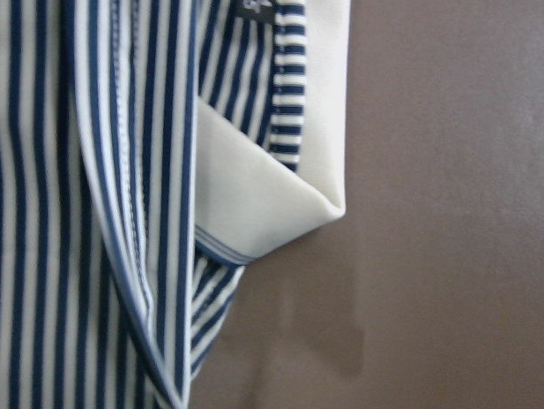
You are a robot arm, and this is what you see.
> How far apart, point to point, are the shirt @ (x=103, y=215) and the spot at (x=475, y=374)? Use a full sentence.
Measured point to point, the shirt @ (x=103, y=215) and the spot at (x=475, y=374) are 180 millimetres apart.
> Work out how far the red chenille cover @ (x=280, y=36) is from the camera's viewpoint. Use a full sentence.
I can't answer that: there isn't a red chenille cover in the photo.
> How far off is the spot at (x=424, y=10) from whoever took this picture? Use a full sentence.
The estimated depth of the spot at (x=424, y=10) from the camera is 167 millimetres.
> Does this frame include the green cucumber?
Nope.
